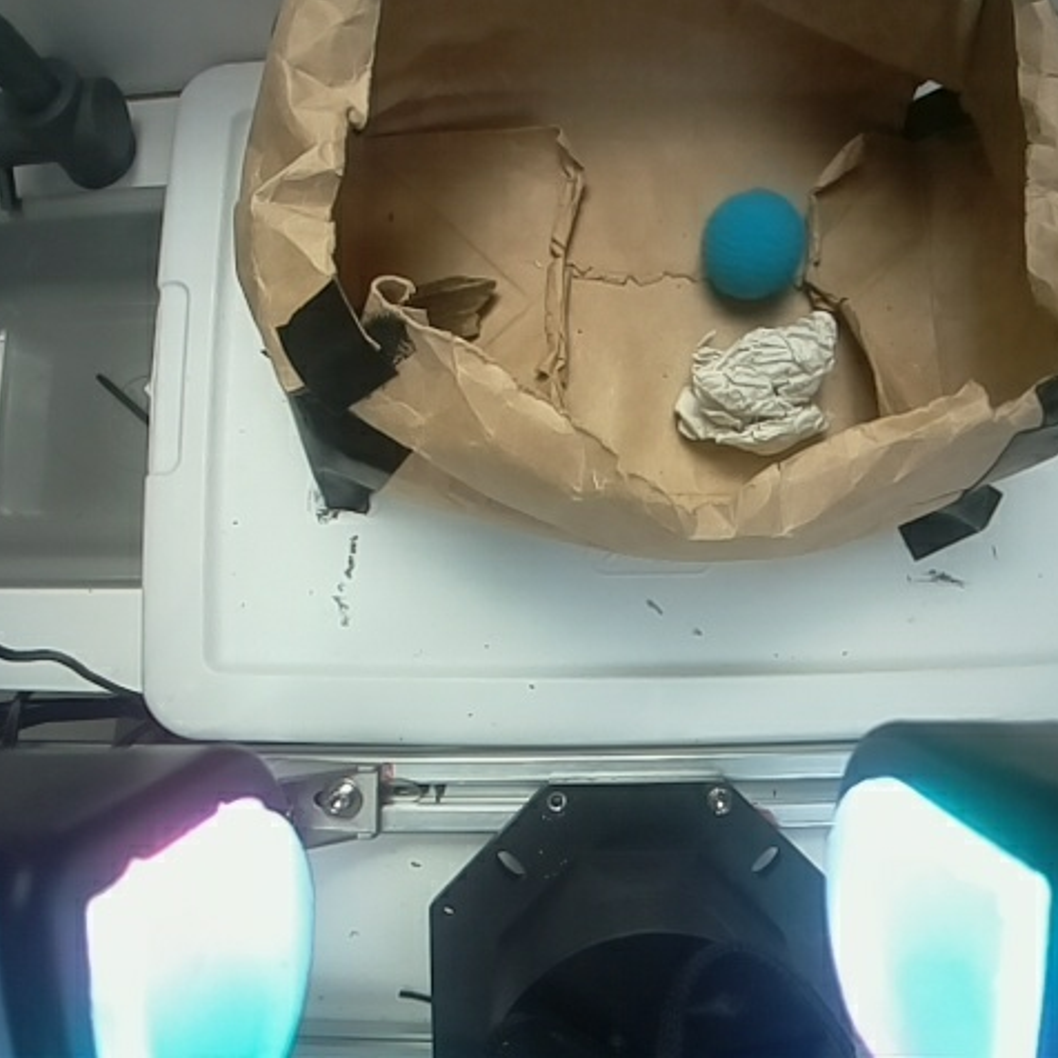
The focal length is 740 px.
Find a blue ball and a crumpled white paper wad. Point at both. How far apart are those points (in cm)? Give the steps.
Blue ball: at (754, 243), depth ≈ 27.3 cm
Crumpled white paper wad: at (759, 383), depth ≈ 26.4 cm
Difference in the image plane ≈ 5.5 cm
Depth difference = 27.3 - 26.4 = 0.9 cm
Total distance = √(difference in the image plane² + depth difference²) = √(5.5² + 0.9²) = 5.6 cm
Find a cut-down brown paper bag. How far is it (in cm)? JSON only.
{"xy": [527, 447], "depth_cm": 17.3}
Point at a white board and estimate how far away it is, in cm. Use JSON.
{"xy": [641, 639], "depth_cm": 28.4}
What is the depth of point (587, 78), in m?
0.297
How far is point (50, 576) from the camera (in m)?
0.307
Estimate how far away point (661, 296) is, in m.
0.300
